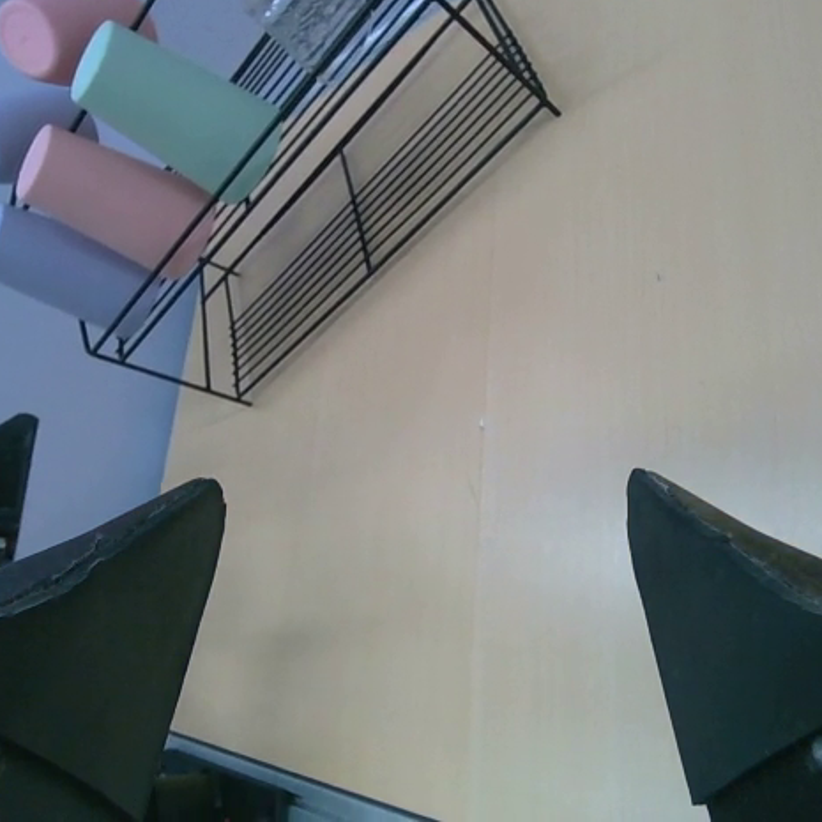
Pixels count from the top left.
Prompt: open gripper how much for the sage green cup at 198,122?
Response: Approx. 71 mm.

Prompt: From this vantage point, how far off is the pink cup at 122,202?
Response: Approx. 529 mm.

